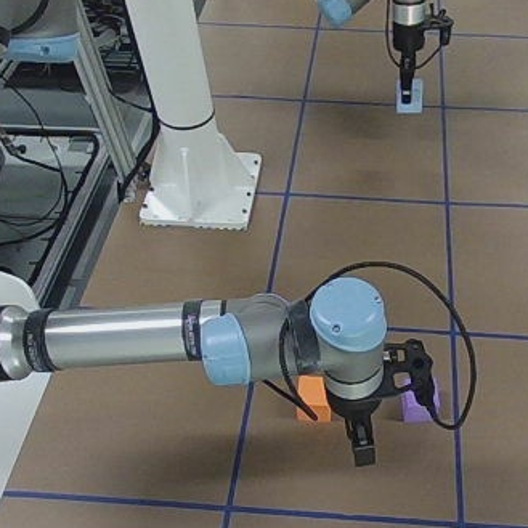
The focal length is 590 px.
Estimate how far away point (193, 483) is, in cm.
104.2
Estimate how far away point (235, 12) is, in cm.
198.6
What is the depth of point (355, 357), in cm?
62.3
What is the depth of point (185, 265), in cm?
133.9
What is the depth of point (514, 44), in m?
1.882
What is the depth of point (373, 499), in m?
1.029
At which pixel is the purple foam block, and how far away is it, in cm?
(416, 414), 110.0 cm
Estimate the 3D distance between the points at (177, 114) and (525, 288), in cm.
83.1
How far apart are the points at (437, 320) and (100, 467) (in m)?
0.715
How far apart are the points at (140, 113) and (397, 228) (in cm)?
63.4
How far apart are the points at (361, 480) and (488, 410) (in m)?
0.281
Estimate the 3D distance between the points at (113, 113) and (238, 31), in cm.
80.5
